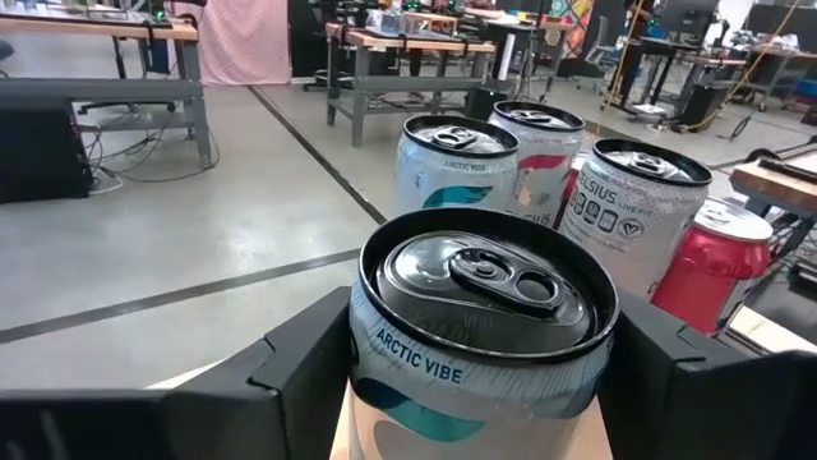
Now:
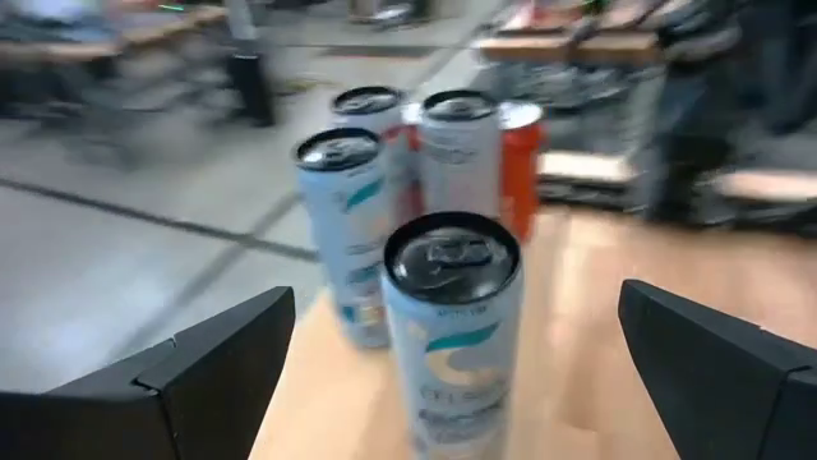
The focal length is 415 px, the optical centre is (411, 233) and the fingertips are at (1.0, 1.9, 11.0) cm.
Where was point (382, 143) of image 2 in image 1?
[512, 151]
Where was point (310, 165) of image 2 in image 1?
[417, 136]
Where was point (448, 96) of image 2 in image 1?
[639, 148]
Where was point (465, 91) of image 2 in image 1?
[667, 152]
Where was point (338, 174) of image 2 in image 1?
[437, 155]
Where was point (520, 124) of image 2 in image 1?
[732, 233]
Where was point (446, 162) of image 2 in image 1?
[591, 222]
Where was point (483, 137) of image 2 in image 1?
[660, 214]
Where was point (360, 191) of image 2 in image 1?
[455, 188]
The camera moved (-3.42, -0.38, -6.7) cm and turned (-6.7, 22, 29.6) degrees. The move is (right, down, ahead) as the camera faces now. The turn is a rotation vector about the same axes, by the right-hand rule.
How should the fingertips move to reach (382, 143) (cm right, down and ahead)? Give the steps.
Same point in image 1: (512, 151)
Lens distortion: small
Corrected for the turn = (512, 151) rotated by (6.7, -22, -29.6) degrees = (289, 101)
Shift in x = 289 - 382 = -93 px
Pixels from centre = 289 - 411 = -122 px
Depth = (focal length * move right - pixels from centre * move ahead) / shift = (415 * (-3.42) - (-122) * (-6.7)) / (-93) = (-1419.3 - 817.4) / (-93) = -2236.7 / (-93) = 24.1 cm
Right of the camera = (x - centre x) * depth / focal length = (382 - 411) * 24.1 / 415 = -1.7 cm
Down from the camera = (y - centre y) * depth / focal length = (143 - 233) * 24.1 / 415 = -5.2 cm
From the fingertips = (right, down, depth) - fingertips = (-1.7, -5.2, 24.1) - (1.0, 1.9, 11.0) = (-2.7, -7.1, 13.1) cm
Between the fingers? no
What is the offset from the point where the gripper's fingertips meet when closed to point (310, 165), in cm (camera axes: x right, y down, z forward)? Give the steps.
Same point in image 1: (417, 136)
Lens distortion: small
Corrected for the turn = (417, 136) rotated by (6.7, -22, -29.6) degrees = (183, 128)
Shift in x = 183 - 310 = -127 px
Pixels from centre = 183 - 411 = -228 px
Depth = (focal length * move right - pixels from centre * move ahead) / shift = (415 * (-3.42) - (-228) * (-6.7)) / (-127) = (-1419.3 - 1527.6) / (-127) = -2946.9 / (-127) = 23.2 cm
Right of the camera = (x - centre x) * depth / focal length = (310 - 411) * 23.2 / 415 = -5.6 cm
Down from the camera = (y - centre y) * depth / focal length = (165 - 233) * 23.2 / 415 = -3.8 cm
From the fingertips = (right, down, depth) - fingertips = (-5.6, -3.8, 23.2) - (1.0, 1.9, 11.0) = (-6.6, -5.7, 12.2) cm
Between the fingers? no
